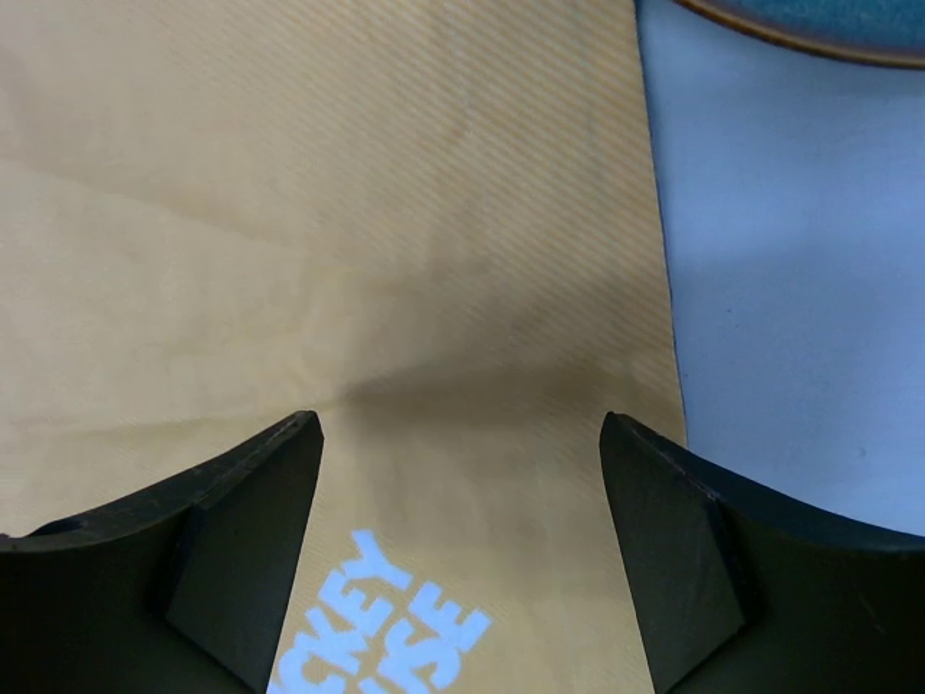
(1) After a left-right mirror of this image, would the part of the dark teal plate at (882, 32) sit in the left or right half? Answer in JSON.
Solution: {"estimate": "left"}
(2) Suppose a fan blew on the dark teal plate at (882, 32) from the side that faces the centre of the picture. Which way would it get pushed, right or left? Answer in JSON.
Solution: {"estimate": "right"}
